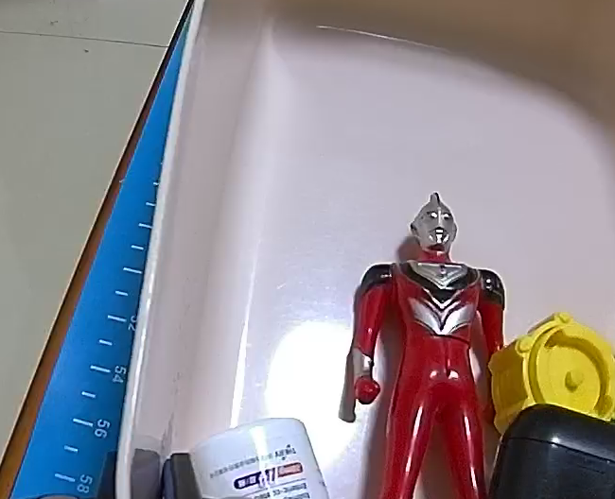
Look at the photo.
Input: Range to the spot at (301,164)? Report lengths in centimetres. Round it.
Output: 28 cm.
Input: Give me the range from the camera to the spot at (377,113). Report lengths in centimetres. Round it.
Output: 31 cm.
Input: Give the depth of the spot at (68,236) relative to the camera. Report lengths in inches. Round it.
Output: 30 in.
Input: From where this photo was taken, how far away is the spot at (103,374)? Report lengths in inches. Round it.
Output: 9 in.
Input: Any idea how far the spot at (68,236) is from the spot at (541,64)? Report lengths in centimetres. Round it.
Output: 59 cm.
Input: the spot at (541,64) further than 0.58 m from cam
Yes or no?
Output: No.
